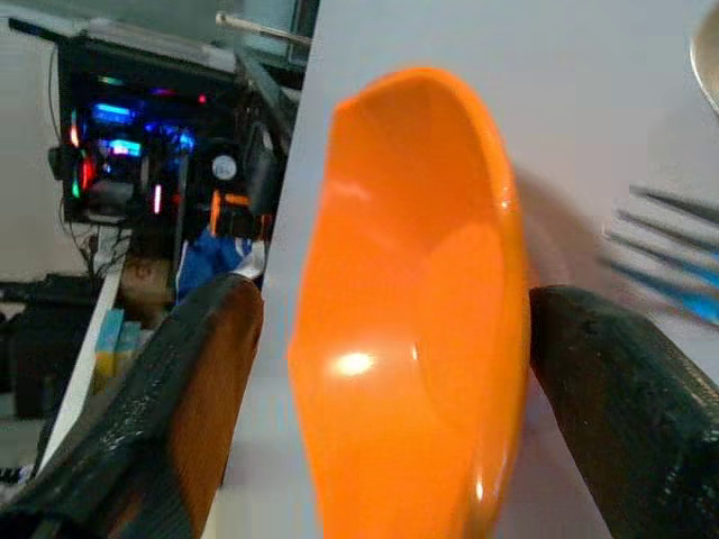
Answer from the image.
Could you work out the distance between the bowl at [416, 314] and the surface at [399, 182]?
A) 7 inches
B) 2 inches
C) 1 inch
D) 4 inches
B)

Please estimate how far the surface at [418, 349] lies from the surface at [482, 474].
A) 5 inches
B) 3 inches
A)

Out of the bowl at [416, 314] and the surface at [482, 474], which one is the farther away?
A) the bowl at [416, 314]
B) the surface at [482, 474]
A)

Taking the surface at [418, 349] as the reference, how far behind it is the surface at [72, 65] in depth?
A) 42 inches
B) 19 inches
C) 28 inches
C)

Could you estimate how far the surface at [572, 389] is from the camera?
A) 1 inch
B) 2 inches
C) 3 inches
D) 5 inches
C)

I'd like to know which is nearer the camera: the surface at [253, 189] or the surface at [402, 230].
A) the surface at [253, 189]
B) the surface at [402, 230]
B)

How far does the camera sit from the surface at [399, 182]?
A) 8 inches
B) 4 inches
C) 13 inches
A)

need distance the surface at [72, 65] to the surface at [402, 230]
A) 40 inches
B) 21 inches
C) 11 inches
A)

